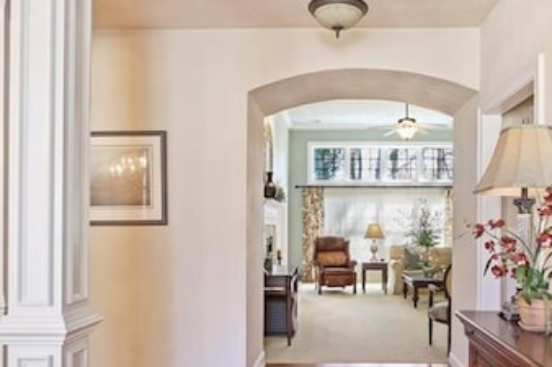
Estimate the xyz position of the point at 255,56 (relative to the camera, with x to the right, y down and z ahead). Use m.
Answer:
(-0.14, -0.96, 4.17)

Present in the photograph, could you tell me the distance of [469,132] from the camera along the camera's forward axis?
4161 millimetres

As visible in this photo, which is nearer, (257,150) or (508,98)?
(508,98)

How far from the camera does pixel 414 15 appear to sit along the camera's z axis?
3775mm

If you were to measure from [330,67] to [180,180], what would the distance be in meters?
1.44

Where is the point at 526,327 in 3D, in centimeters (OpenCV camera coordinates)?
(96, 55, 189)

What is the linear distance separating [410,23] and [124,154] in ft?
7.82

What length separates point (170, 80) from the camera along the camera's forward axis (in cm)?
423

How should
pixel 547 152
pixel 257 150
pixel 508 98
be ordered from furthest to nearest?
pixel 257 150 → pixel 508 98 → pixel 547 152

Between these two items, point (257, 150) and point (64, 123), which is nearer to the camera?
point (64, 123)

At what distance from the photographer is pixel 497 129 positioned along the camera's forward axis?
3.79m

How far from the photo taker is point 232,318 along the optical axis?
400 cm

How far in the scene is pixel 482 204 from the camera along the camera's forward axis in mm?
3789

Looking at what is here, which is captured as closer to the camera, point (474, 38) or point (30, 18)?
point (30, 18)

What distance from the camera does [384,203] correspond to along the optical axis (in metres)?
10.4

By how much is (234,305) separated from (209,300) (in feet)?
0.63

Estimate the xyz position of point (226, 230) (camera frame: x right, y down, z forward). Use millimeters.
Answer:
(-372, 375, 4086)

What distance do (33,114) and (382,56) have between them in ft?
8.79

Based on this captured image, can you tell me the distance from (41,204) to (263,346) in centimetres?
335

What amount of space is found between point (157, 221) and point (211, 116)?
0.91 meters

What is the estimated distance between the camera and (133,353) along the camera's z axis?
13.4 feet

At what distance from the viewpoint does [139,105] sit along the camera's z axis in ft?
13.9

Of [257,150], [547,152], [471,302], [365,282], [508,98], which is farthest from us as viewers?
[365,282]
